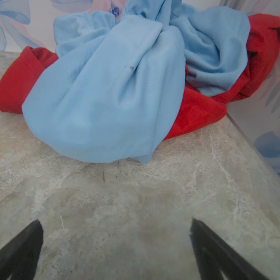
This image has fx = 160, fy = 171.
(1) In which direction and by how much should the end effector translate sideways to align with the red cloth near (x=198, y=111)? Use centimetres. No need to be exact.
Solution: 11 cm to the right
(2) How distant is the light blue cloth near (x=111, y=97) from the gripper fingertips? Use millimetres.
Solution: 106 mm
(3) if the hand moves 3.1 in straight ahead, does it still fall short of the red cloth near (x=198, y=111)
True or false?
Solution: true
